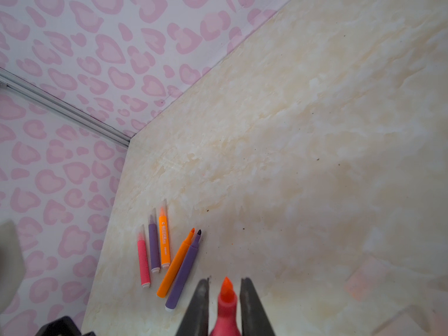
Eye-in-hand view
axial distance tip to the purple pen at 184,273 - 6.0 inches
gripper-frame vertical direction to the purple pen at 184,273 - Down
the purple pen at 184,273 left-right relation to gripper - Left
